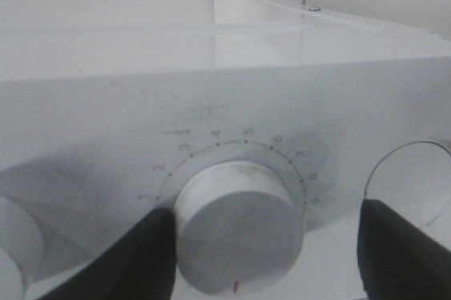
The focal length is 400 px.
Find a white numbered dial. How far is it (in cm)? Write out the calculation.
Location: (236, 225)
Endpoints: (176, 228), (304, 226)
Size in pixels = sqrt((304 - 176)**2 + (228 - 226)**2) = 128 px
True size ~ 3.6 cm
Depth = focal length * true size / size in pixels = 400 * 3.6 / 128 = 11.2 cm
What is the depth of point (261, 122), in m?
0.12
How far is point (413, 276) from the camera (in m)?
0.08
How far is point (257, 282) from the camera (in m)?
0.12
